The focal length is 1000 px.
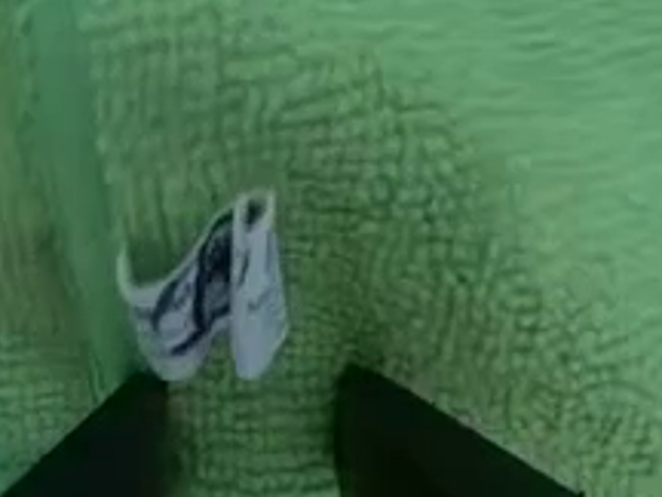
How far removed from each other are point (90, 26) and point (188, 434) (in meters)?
0.045

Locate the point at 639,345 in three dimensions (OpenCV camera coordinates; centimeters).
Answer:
(3.4, 1.1, 12.1)

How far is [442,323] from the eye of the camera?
0.115m

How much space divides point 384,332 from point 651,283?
0.031 meters

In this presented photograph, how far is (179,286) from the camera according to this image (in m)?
0.105

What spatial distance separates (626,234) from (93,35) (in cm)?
6.4

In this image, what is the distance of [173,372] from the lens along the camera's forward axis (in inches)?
4.15

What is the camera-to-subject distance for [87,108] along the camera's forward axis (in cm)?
10.1

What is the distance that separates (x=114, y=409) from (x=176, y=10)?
4.2 centimetres

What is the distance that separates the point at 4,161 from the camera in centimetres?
10.0

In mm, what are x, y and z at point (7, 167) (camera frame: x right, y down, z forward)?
(-34, -9, 100)

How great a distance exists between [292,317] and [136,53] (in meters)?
0.033

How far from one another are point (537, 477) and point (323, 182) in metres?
0.041

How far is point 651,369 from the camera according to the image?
0.399 ft

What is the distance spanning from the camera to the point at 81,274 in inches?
4.06

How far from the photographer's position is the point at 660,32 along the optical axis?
0.121 metres

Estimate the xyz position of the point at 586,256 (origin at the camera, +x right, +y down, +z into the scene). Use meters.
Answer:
(0.028, 0.001, 0.118)

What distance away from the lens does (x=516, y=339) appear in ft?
0.384
